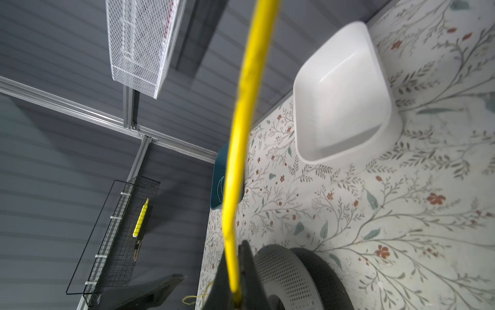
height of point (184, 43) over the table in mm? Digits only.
325

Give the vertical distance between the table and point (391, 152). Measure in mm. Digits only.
0

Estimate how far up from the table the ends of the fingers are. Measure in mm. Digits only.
256

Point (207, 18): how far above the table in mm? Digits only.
292

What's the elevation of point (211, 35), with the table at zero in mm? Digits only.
269

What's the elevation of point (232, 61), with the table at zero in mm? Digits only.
191

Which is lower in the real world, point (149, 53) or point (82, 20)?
point (149, 53)

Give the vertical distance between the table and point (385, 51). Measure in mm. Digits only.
0

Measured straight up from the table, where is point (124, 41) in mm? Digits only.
425

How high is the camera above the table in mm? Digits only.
309

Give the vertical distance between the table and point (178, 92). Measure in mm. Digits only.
298

